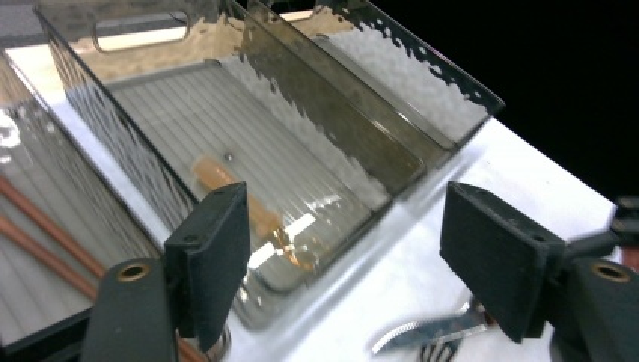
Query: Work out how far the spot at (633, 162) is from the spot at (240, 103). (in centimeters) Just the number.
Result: 93.1
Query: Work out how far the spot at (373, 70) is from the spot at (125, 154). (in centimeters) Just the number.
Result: 33.3
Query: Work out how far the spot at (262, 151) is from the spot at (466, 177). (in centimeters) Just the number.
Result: 23.6
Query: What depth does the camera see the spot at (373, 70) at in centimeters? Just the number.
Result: 44.7
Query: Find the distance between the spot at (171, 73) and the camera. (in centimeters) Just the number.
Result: 33.1
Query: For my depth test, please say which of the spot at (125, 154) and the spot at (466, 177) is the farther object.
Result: spot at (466, 177)
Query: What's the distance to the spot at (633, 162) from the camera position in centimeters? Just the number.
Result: 76.8
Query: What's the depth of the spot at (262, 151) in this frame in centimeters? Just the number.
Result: 30.4
